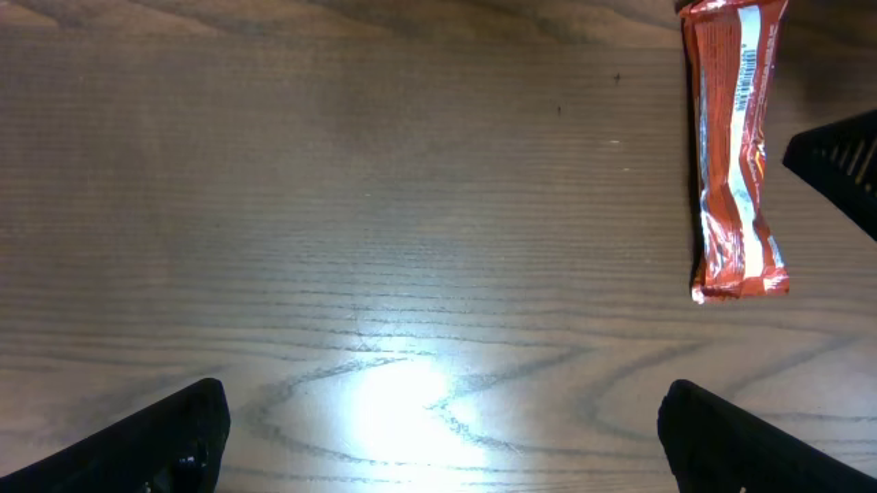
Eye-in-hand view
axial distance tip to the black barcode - 19.7 cm
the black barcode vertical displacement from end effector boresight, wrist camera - Up 6.1 cm
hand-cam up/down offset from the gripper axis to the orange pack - Up 7.5 cm
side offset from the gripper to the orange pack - Right 15.9 cm
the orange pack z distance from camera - 24.3 cm
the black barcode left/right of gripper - Right
